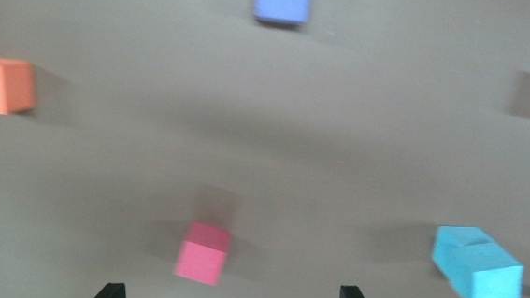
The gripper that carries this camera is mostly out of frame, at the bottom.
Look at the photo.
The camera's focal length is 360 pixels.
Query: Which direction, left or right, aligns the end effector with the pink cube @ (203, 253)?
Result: Left.
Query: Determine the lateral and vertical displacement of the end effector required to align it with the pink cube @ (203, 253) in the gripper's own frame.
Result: 66 millimetres to the left and 105 millimetres down.
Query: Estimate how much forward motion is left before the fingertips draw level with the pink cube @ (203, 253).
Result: 339 millimetres.
